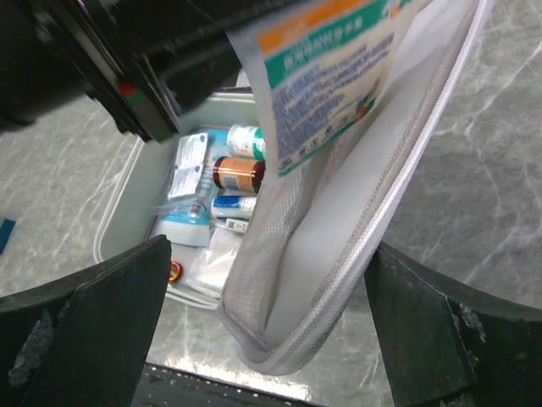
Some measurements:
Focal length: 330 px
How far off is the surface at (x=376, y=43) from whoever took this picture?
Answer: 13.7 centimeters, roughly.
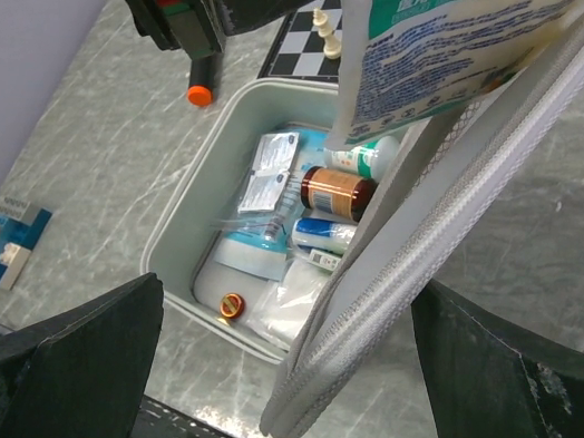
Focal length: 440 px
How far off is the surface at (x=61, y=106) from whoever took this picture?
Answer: 79.9 centimeters, roughly.
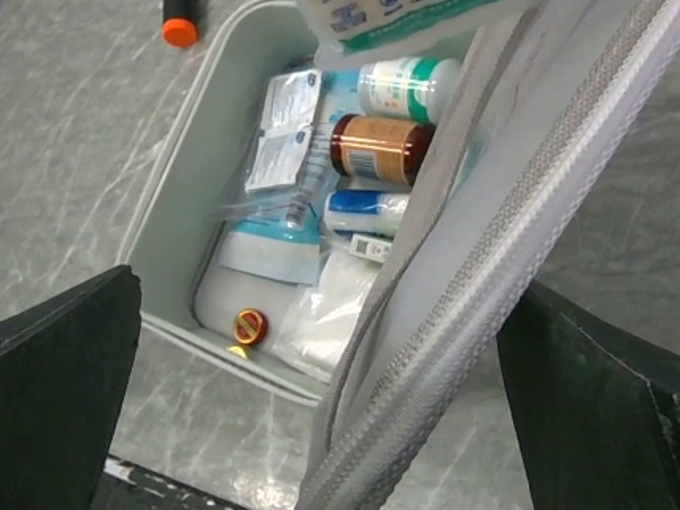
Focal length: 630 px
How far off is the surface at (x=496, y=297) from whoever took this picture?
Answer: 10.3 centimeters, roughly.
